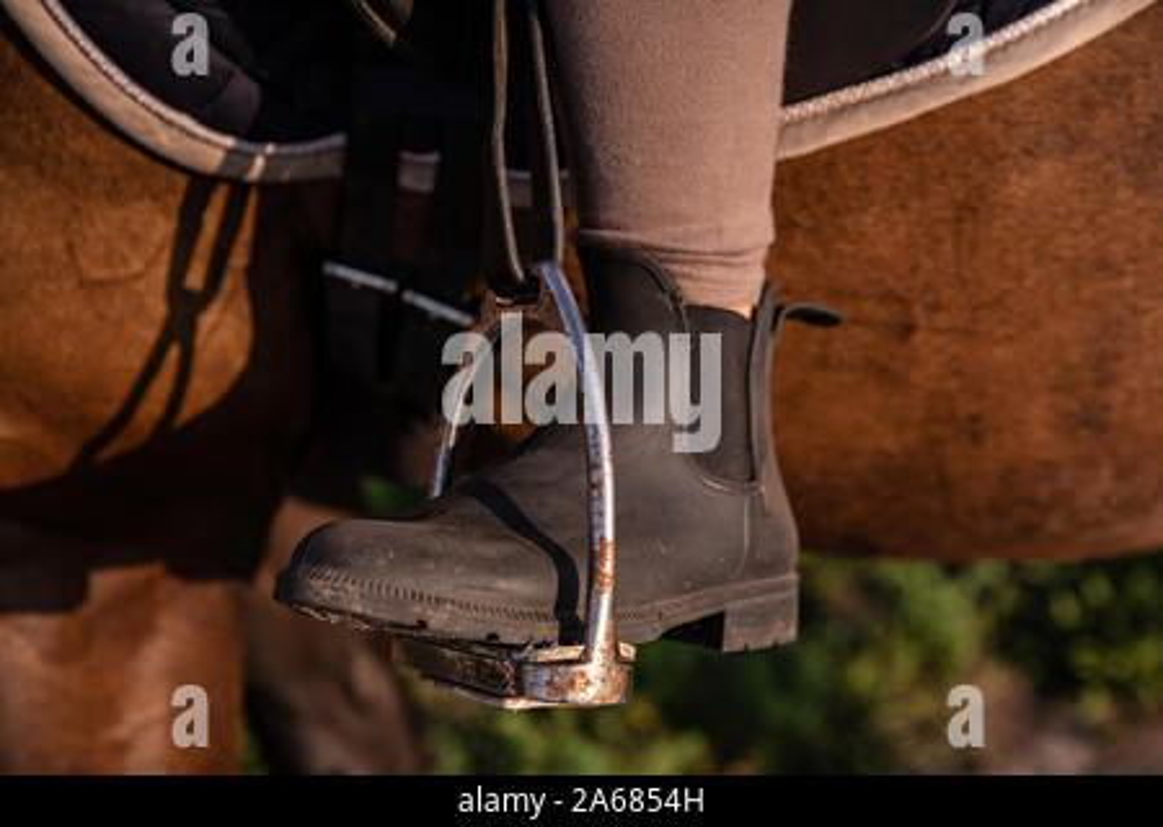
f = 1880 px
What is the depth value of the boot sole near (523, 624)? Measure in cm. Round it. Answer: 91
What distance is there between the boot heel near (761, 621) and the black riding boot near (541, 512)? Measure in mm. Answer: 147
